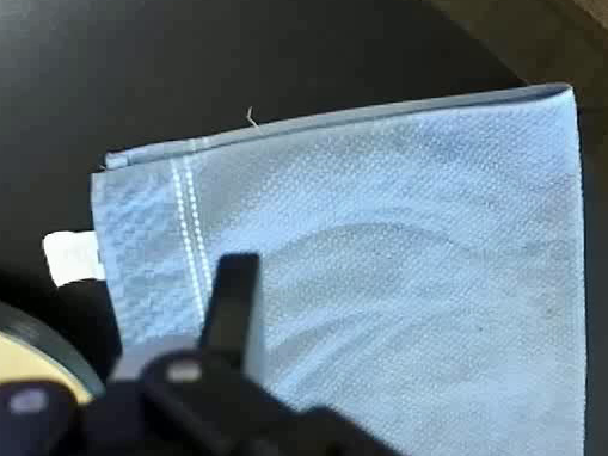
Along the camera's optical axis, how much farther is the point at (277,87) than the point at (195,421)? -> roughly 467 millimetres
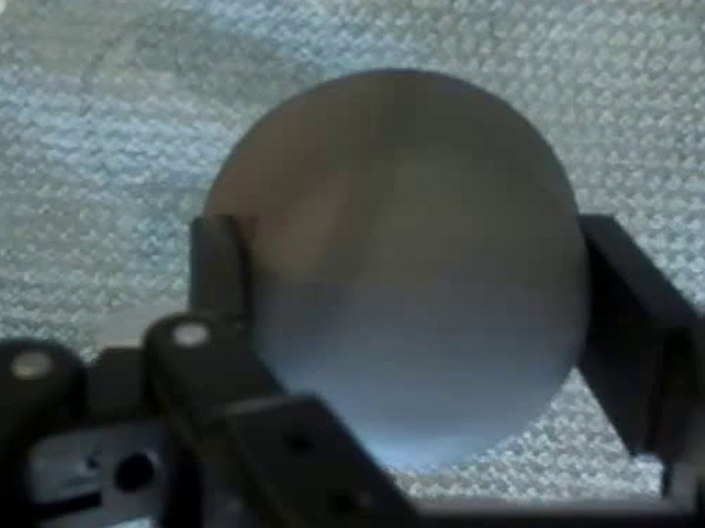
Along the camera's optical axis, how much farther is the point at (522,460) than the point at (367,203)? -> roughly 104 millimetres
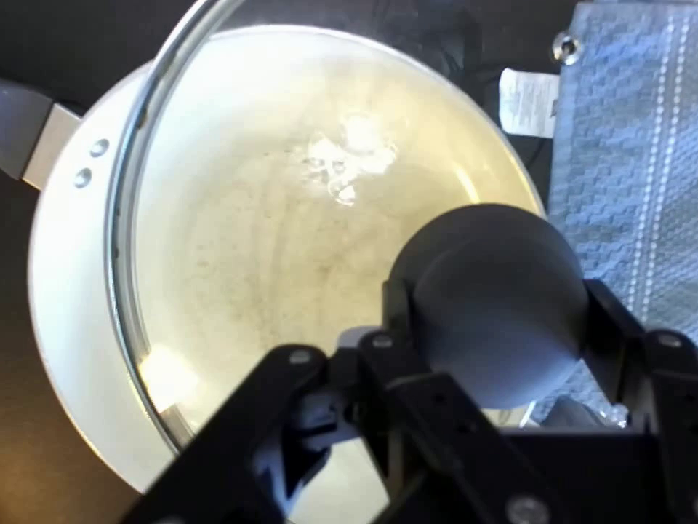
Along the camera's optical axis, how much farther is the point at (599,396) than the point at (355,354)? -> roughly 179 millimetres
